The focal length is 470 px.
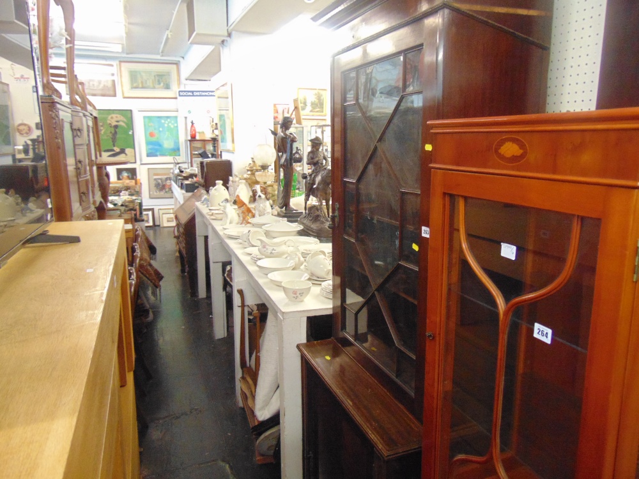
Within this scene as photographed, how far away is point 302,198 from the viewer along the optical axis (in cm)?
409

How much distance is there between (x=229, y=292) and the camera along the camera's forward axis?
16.5 feet

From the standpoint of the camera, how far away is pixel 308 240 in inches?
112

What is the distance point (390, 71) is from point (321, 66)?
17.1 feet

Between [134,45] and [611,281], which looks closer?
[611,281]

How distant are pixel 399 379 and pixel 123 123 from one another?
9.54 metres

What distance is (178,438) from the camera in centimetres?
269

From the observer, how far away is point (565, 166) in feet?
2.20

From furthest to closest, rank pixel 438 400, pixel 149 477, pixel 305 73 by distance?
pixel 305 73 → pixel 149 477 → pixel 438 400

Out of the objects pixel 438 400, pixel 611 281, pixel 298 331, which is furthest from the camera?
pixel 298 331

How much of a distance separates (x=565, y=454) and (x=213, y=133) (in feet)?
26.1

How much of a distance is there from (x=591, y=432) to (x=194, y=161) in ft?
26.4

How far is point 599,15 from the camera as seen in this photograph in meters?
1.15

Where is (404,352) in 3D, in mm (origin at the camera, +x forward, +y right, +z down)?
(1324, 243, 321)

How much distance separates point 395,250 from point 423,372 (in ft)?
1.14

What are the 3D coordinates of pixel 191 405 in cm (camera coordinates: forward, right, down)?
(304, -84, 108)

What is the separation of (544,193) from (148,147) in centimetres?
1001

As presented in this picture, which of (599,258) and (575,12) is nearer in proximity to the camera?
(599,258)

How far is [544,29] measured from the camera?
46.8 inches

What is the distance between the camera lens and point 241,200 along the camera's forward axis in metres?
3.79

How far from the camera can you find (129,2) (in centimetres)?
585

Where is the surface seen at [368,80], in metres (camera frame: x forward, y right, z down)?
(1.38, 0.14, -0.47)

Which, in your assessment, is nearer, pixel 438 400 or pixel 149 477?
pixel 438 400
